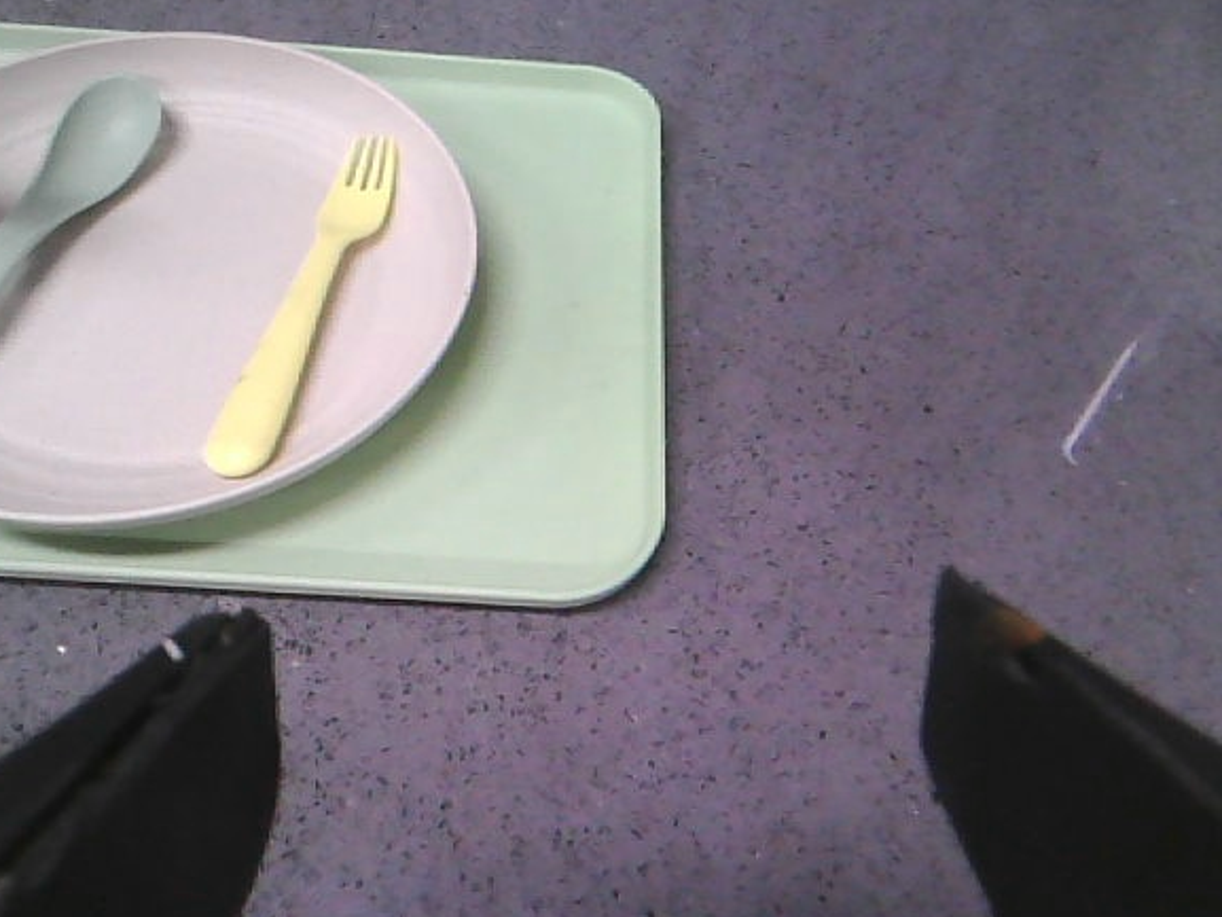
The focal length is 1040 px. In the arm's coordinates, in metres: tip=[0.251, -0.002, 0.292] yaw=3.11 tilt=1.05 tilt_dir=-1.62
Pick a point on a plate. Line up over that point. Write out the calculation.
Plate: at (79, 420)
Spot straight below the gripper: below the picture
Gap right in the picture ≈ -0.163 m
Gap up in the picture ≈ 0.164 m
Picture right, in the arm's axes = (cos(yaw), sin(yaw)) = (cos(3.11), sin(3.11)) = (-1.000, 0.032)
Picture up, in the arm's axes = (-sin(yaw), cos(yaw)) = (-0.032, -1.000)
Move = gap right · picture right + gap up · picture up = -0.163 · (-1.000, 0.032) + 0.164 · (-0.032, -1.000) = (0.158, -0.169) m
Goal = tip + move = (0.251, -0.002) + (0.158, -0.169) = (0.409, -0.171) m
Distance to move = √(0.158² + (-0.169)²) = 0.231 m
Already lined up (within 0.02 m)? 0.231 ≥ 0.02, so no
